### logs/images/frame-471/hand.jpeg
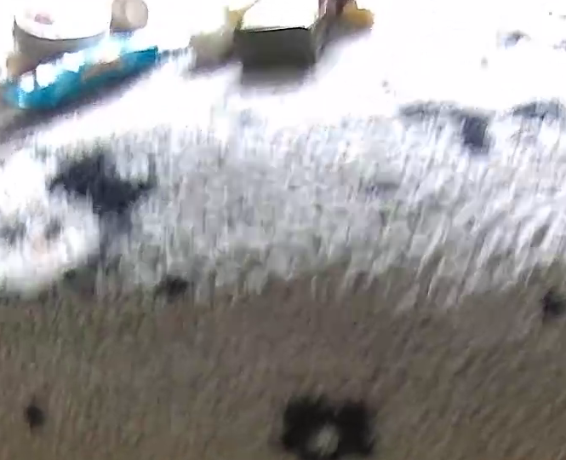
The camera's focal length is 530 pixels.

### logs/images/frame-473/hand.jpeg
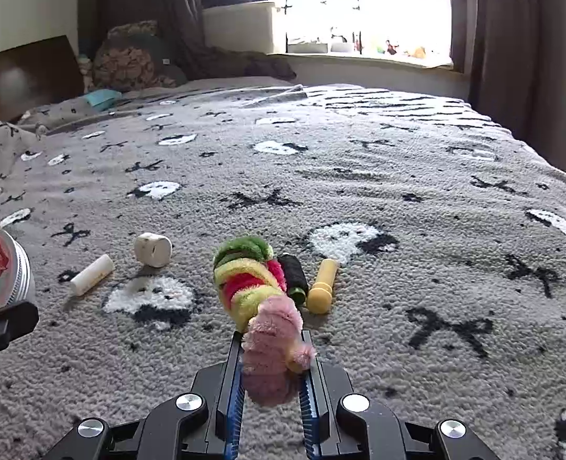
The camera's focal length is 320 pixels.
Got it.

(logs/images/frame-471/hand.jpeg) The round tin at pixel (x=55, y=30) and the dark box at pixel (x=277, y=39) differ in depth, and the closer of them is the dark box.
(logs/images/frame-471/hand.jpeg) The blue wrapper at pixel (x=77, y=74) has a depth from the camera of 26 cm.
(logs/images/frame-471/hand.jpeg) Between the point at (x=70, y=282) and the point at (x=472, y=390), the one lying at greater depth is the point at (x=70, y=282).
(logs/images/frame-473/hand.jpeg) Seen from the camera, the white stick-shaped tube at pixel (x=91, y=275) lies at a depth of 29 cm.
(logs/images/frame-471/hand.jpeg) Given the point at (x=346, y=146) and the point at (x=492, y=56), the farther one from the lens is the point at (x=492, y=56).
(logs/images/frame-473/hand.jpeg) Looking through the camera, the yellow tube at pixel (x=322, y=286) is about 27 cm away.
